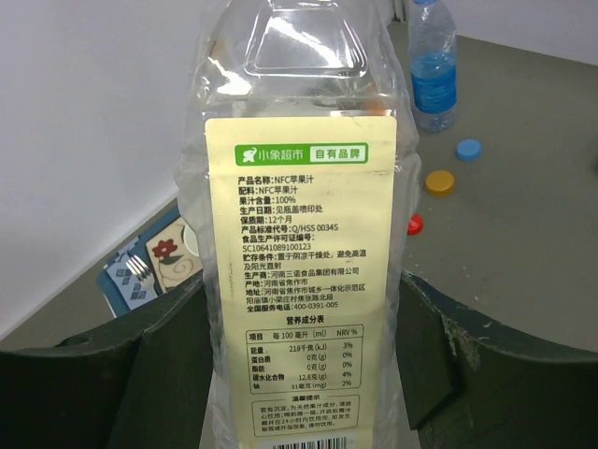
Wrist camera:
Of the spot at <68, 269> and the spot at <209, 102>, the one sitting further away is the spot at <68, 269>.
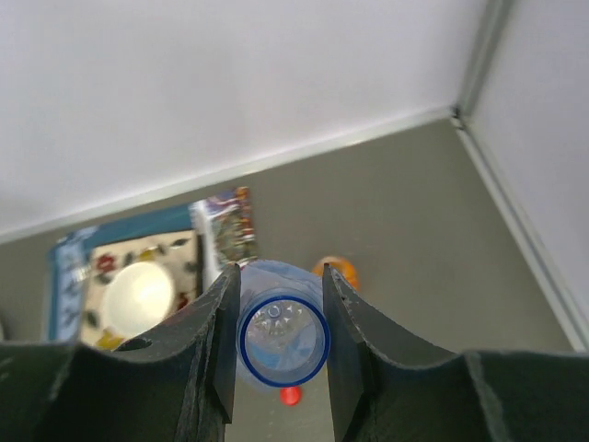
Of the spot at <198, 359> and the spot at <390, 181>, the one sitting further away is the spot at <390, 181>.
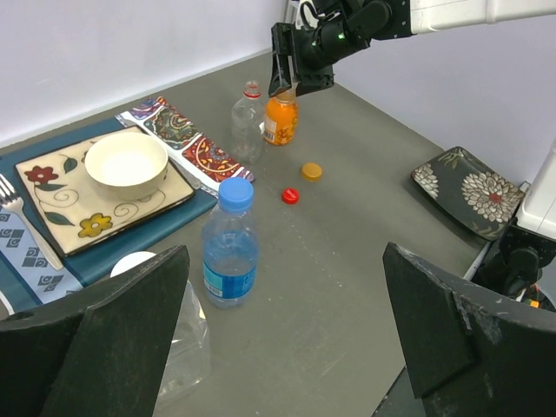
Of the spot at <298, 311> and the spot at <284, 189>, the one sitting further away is the spot at <284, 189>.
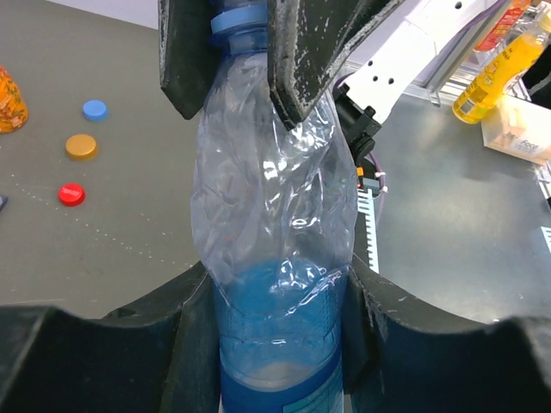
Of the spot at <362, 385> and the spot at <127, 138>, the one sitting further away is the spot at <127, 138>.
